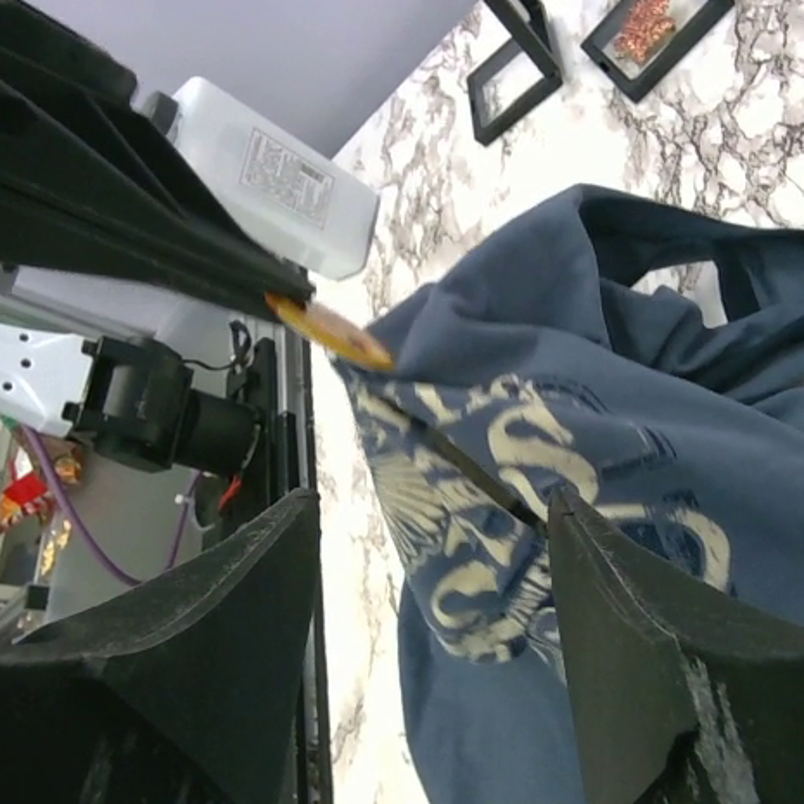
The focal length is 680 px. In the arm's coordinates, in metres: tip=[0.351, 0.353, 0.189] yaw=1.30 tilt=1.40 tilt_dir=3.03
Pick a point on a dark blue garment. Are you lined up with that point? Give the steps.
Dark blue garment: at (580, 381)
Where the gripper would land if lowered vertically: (737, 611)
Offset right in the picture: about 0.010 m, ignoring height (the point only appears left of the landing spot because of the viewpoint)
Offset up in the picture: about 0.050 m
Picture right, in the arm's axes = (cos(yaw), sin(yaw)) = (cos(1.30), sin(1.30)) = (0.267, 0.964)
Picture up, in the arm's axes = (-sin(yaw), cos(yaw)) = (-0.964, 0.267)
Move = offset right * picture right + offset up * picture up = 0.010 * (0.267, 0.964) + 0.050 * (-0.964, 0.267) = (-0.046, 0.023) m
Goal = tip + move = (0.351, 0.353) + (-0.046, 0.023) = (0.305, 0.376) m
Distance to move = sqrt((-0.046)^2 + 0.023^2) = 0.051 m
Lined up (within 0.02 m)? 0.051 >= 0.02, so no
